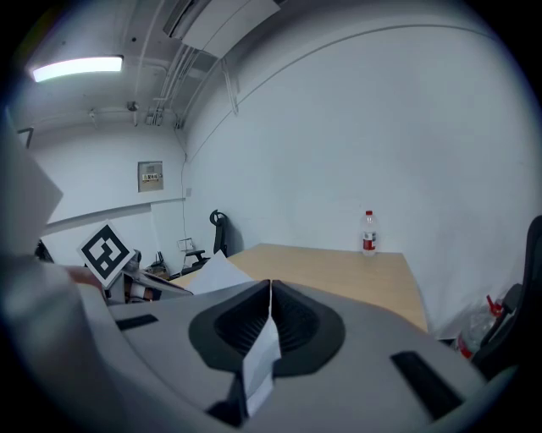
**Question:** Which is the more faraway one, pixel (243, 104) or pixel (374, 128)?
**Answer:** pixel (243, 104)

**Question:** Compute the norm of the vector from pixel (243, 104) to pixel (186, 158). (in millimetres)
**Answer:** 1736 mm

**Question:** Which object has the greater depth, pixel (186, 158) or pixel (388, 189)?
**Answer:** pixel (186, 158)

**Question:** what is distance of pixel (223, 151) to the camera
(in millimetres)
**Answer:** 1259 mm

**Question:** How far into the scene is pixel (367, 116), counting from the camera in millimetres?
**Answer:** 465 mm

